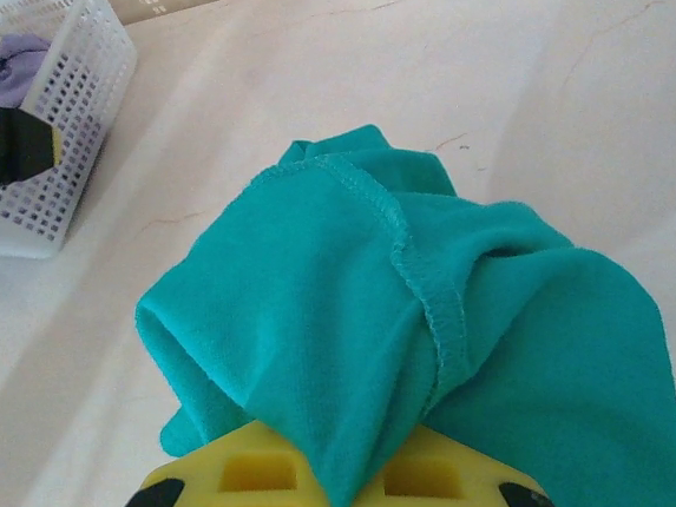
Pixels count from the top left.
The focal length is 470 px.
the bunched shirt @ (314, 298) or the point at (168, 20) nearer to camera
Answer in a sentence.
Answer: From the camera's viewpoint, the closer of the bunched shirt @ (314, 298) and the point at (168, 20) is the bunched shirt @ (314, 298).
Please tell me the depth of the point at (197, 323) as seen from the camera. Measure in metres. Roughly is fine. Answer in a sentence.
Answer: Looking through the camera, the point at (197, 323) is about 0.08 meters away.
Which is farther out, the point at (321, 446) or the point at (56, 68)? Answer in a sentence.
Answer: Of the point at (321, 446) and the point at (56, 68), the one with the larger depth is the point at (56, 68).
